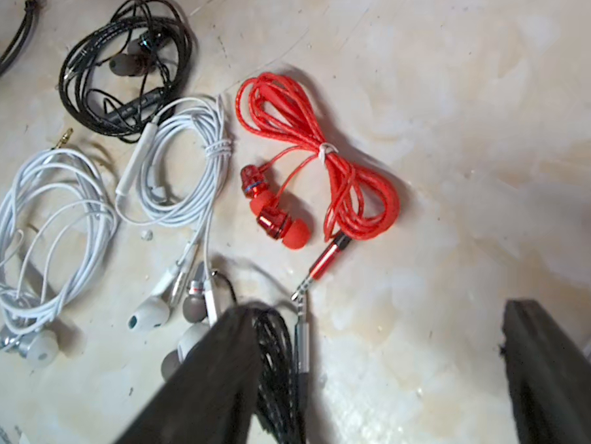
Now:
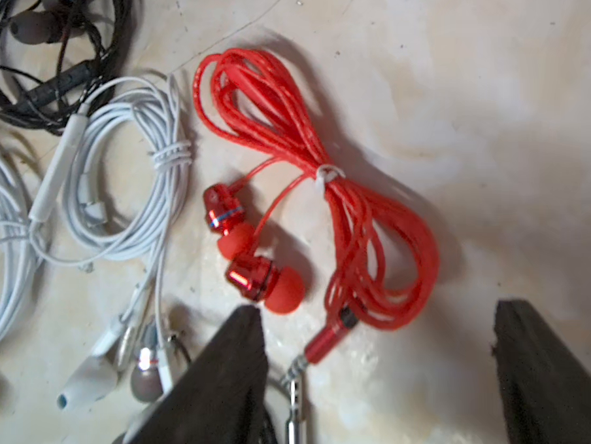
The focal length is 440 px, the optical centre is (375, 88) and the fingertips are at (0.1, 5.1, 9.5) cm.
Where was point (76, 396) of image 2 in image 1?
[144, 317]
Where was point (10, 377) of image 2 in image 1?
[81, 326]
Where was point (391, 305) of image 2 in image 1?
[369, 224]
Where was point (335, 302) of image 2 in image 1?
[330, 233]
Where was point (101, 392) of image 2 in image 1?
[159, 320]
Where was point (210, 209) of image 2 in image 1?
[245, 181]
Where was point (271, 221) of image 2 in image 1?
[286, 191]
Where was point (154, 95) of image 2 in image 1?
[206, 110]
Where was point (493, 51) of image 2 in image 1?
[434, 71]
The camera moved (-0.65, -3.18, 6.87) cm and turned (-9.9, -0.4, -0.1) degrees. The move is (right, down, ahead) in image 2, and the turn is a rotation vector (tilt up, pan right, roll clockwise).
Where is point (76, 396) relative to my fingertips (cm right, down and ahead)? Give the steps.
Same point in image 1: (144, 317)
Lens distortion: small
Corrected for the turn = (144, 317) rotated by (9.9, 0.4, 0.1) degrees = (163, 227)
Shift in y = 227 - 396 = -169 px
Pixels from centre = 227 - 88 = 139 px
Depth = (focal length * move down - pixels from centre * move ahead) / shift = (440 * (-3.18) - 139 * 6.87) / (-169) = (-1399.2 - 954.93) / (-169) = -2354.13 / (-169) = 13.9 cm
Right of the camera ~ -9.5 cm
Down from the camera ~ 9.1 cm
From the fingertips = (right, down, depth) - fingertips = (-9.5, 9.1, 13.9) - (0.1, 5.1, 9.5) = (-9.6, 4.0, 4.4) cm
Is that point where the fingertips would close? no
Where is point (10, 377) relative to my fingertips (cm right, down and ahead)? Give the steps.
Same point in image 1: (81, 326)
Lens distortion: small
Corrected for the turn = (81, 326) rotated by (9.9, 0.4, 0.1) degrees = (106, 234)
Shift in y = 234 - 377 = -143 px
Pixels from centre = 234 - 88 = 146 px
Depth = (focal length * move down - pixels from centre * move ahead) / shift = (440 * (-3.18) - 146 * 6.87) / (-143) = (-1399.2 - 1003.02) / (-143) = -2402.22 / (-143) = 16.8 cm
Right of the camera ~ -14.0 cm
Down from the camera ~ 10.3 cm
From the fingertips = (right, down, depth) - fingertips = (-14.0, 10.3, 16.8) - (0.1, 5.1, 9.5) = (-14.1, 5.2, 7.3) cm
Is that point where the fingertips would close? no
